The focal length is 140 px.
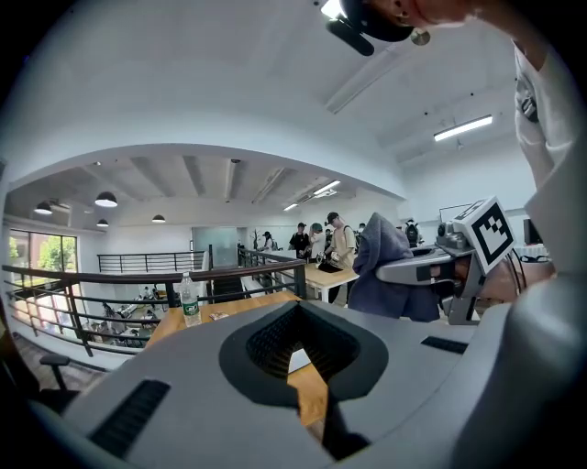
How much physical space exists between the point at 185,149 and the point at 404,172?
15.544 ft

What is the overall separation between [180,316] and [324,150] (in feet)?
7.560

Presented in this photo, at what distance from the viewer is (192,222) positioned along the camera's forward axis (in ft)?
15.782

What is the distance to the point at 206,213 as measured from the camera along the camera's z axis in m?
5.083

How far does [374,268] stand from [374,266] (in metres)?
0.011

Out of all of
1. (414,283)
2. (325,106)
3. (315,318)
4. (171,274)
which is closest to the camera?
(315,318)

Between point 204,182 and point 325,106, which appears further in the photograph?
point 204,182

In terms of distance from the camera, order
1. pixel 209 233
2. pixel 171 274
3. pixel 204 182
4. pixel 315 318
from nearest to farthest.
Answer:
pixel 315 318 < pixel 171 274 < pixel 204 182 < pixel 209 233

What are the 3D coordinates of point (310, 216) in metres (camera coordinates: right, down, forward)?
(0.727, -0.719, 5.886)

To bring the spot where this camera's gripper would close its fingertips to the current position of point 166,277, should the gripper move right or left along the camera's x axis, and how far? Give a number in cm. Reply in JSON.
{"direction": "left", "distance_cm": 103.0}

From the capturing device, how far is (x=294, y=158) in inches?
58.14

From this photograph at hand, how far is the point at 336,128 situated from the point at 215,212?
5210 mm

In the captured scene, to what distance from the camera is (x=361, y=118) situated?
2.070m

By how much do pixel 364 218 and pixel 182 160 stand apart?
5709 mm

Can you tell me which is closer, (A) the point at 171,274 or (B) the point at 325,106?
(A) the point at 171,274

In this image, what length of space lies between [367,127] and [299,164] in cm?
214.7

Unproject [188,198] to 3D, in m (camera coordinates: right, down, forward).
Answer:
(-4.214, -1.413, 4.722)

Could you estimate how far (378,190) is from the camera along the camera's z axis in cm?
247.5

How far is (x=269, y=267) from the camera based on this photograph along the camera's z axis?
50.14 inches

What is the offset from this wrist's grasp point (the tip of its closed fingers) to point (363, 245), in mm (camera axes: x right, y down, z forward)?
(91, -36, 73)

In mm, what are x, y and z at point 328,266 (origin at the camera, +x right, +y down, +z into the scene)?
(536, 499, 2042)

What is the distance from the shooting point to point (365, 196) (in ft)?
14.127

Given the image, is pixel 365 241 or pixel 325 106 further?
pixel 325 106

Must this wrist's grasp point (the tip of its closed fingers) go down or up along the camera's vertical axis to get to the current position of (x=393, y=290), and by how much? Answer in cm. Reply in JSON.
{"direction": "down", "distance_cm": 3.0}

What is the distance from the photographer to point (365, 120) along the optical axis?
2.097m

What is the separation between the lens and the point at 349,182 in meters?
2.132

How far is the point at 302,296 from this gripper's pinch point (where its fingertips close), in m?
1.469
